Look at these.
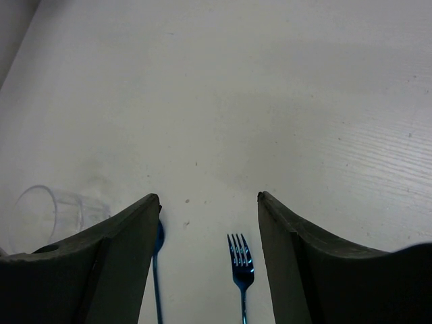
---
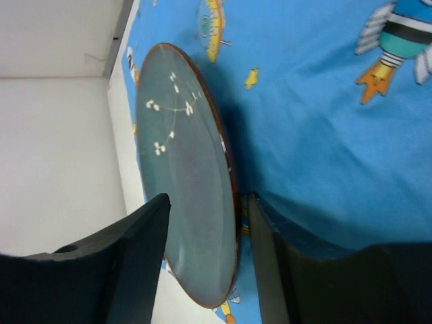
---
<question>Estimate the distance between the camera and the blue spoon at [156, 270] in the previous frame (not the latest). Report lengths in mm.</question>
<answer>roughly 322 mm</answer>
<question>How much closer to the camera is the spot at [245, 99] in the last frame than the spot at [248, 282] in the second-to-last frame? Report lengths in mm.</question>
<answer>116 mm</answer>
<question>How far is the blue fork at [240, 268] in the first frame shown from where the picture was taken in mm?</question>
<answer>roughly 279 mm</answer>
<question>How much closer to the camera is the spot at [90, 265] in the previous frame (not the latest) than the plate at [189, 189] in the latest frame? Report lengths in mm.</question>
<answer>158 mm</answer>
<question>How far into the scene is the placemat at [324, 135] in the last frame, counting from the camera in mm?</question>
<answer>roughly 112 mm</answer>
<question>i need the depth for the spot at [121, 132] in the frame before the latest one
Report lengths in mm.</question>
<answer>roughly 394 mm</answer>
